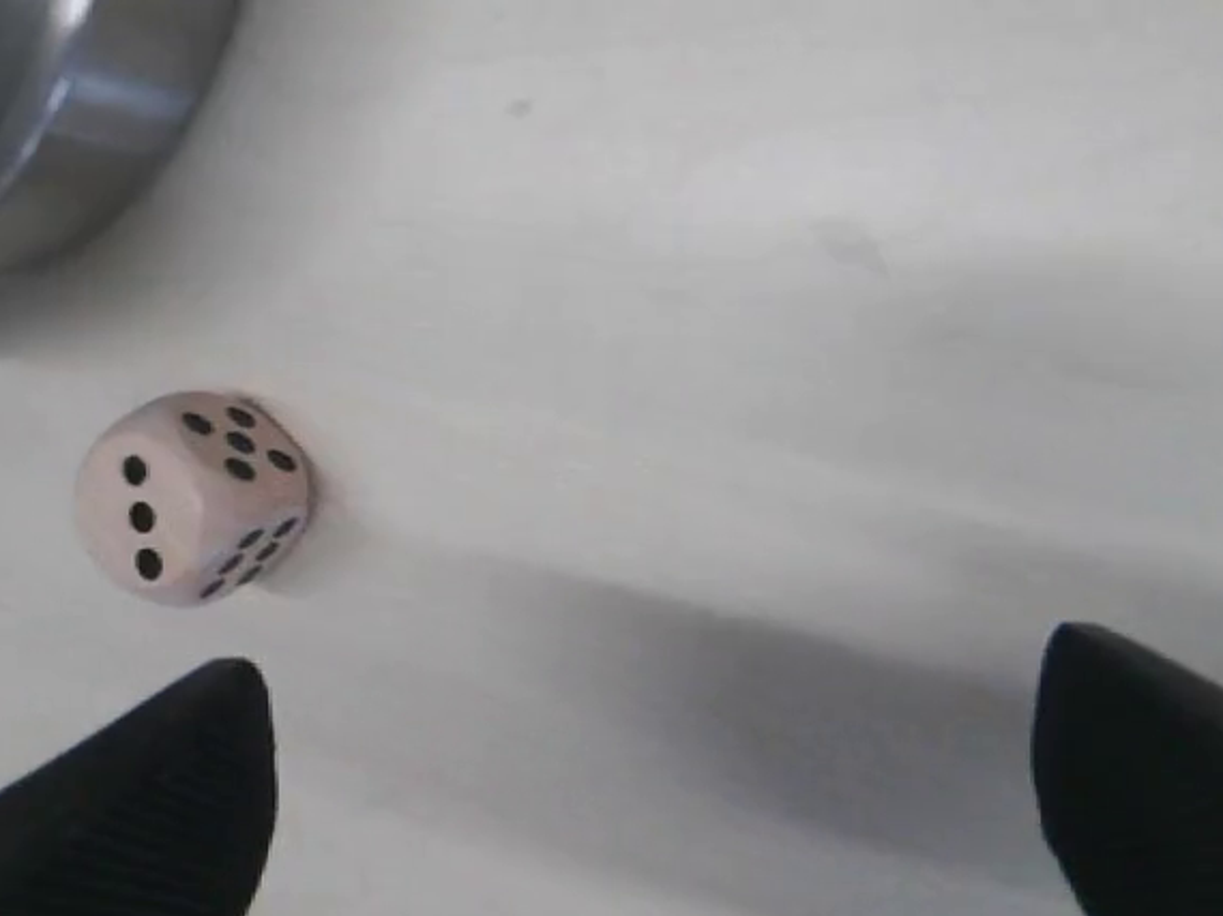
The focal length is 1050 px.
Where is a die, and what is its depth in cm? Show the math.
Location: (194, 488)
Opposite edges: (112, 577), (271, 418)
Size in pixels = sqrt((271 - 112)^2 + (577 - 418)^2) = 225 px
Actual size ≈ 3.9 cm
Distance from the camera = focal length * actual size / size in pixels = 1050 * 3.9 / 225 = 18.2 cm
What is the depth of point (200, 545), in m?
0.178
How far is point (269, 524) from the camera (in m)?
0.188
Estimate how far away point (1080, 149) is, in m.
0.150
